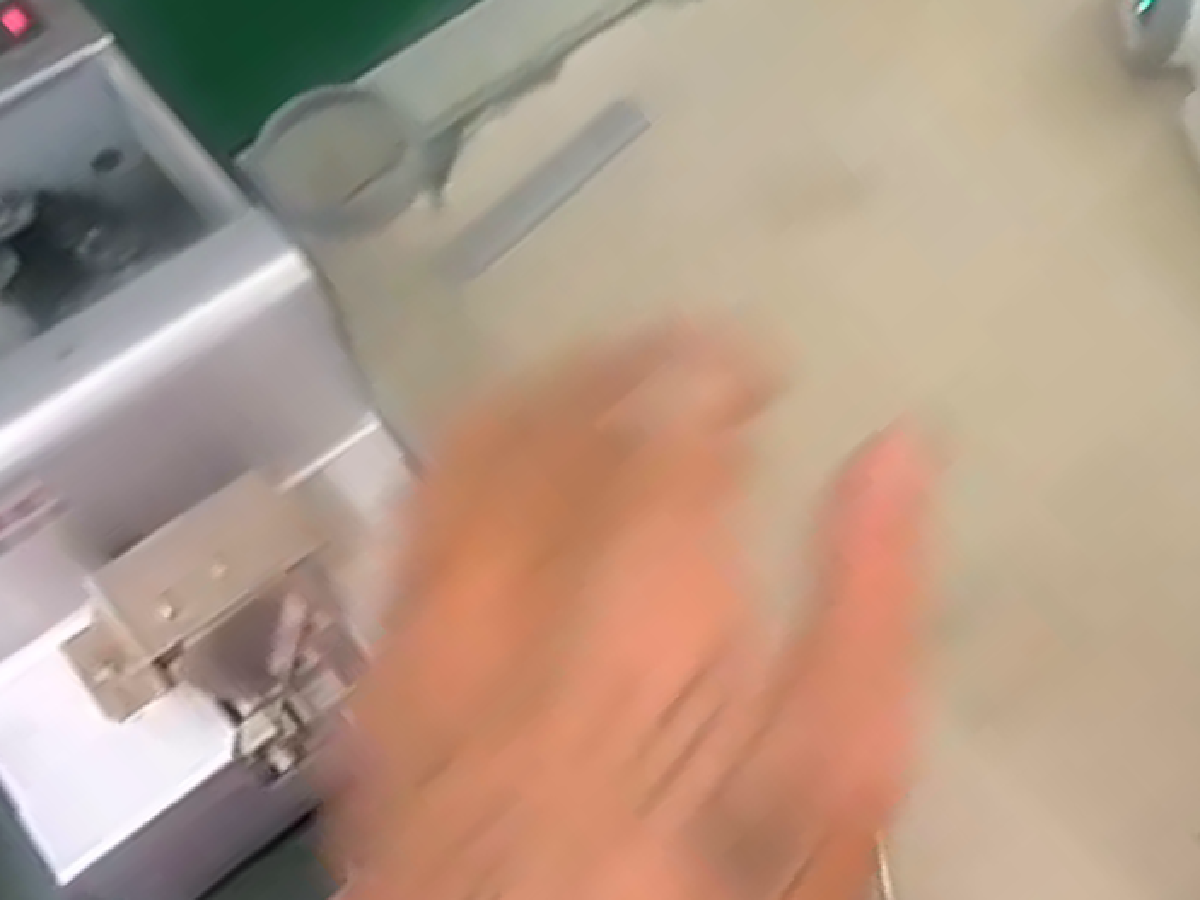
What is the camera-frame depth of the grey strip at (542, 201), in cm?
48.6
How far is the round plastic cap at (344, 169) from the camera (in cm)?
47.8
